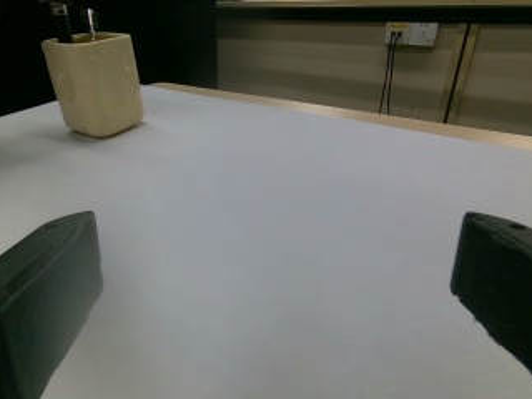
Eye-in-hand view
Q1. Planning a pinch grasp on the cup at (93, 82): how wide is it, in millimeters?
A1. 98 mm.

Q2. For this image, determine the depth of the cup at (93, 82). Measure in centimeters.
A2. 40.1 cm.

